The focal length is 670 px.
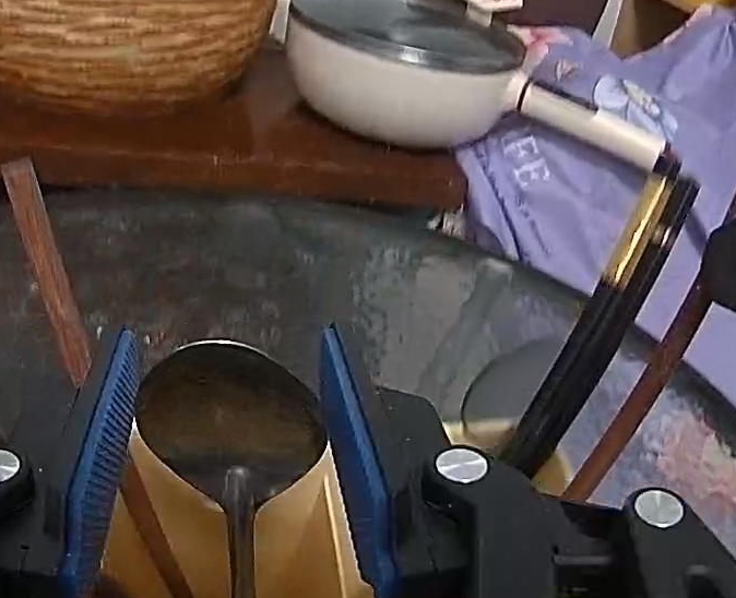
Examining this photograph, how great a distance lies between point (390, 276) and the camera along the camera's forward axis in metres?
0.541

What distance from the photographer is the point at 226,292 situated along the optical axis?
18.85 inches

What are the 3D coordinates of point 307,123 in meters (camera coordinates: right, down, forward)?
(-0.066, -0.196, 0.734)

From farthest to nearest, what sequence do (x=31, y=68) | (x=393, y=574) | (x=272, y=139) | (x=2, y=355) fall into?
(x=272, y=139) → (x=31, y=68) → (x=2, y=355) → (x=393, y=574)

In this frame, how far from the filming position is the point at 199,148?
63.5 centimetres

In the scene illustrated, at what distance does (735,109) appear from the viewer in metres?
0.829

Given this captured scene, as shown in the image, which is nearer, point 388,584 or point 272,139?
point 388,584

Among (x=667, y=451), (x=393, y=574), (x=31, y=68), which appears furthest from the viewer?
(x=31, y=68)

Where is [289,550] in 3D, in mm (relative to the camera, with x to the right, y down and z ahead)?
(-22, 85, 212)

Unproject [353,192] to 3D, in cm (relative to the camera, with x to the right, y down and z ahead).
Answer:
(-1.5, -10.8, 68.0)

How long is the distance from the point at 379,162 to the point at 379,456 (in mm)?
634

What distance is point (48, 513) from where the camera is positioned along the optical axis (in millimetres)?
72

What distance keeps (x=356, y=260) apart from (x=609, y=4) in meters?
0.906

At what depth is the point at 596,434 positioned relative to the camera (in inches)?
17.34

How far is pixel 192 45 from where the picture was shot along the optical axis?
609mm

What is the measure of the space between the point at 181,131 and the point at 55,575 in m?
0.646

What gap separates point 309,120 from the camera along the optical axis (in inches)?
29.20

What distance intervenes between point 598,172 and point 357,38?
30.9 centimetres

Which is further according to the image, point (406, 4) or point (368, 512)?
point (406, 4)

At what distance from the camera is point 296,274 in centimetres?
51.8

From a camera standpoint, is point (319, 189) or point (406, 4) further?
point (406, 4)

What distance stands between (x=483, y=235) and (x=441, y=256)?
15.3cm

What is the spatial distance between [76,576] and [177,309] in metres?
0.397
